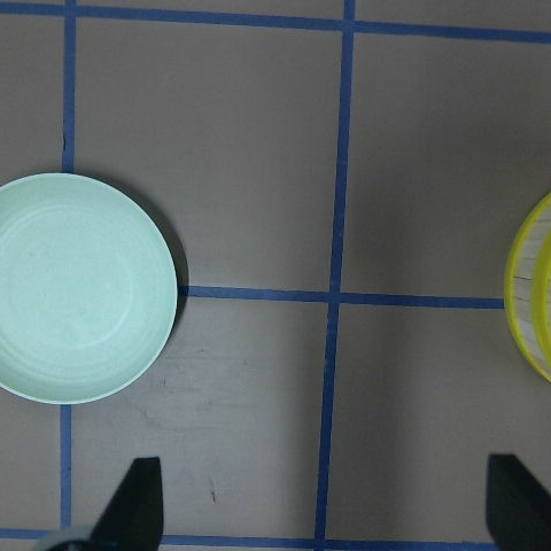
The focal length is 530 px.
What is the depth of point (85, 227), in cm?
47.7
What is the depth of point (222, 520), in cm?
51.0
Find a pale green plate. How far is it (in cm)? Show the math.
Pixel: (61, 286)
Opposite edges: (60, 175), (60, 402)
Apparent span = 402 − 175 = 227 px
True span ≈ 20.1 cm
Depth = focal length × true span ÷ apparent span = 530 × 20.1 ÷ 227 = 46.9 cm
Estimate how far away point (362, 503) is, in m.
0.512
